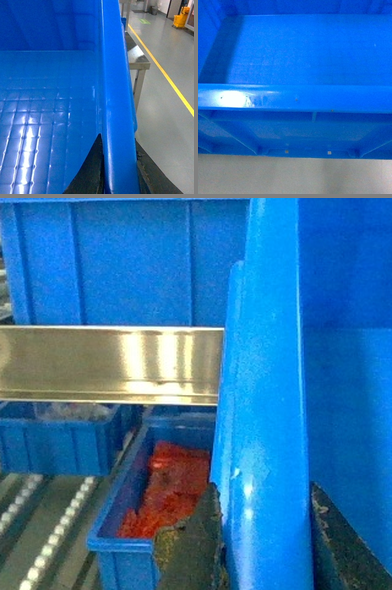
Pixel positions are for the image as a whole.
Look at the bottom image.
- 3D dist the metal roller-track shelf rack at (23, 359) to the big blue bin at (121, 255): 16.7 cm
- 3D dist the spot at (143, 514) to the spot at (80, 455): 25.0 cm
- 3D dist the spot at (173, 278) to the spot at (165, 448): 67.5 cm
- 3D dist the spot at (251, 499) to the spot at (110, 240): 52.7 cm
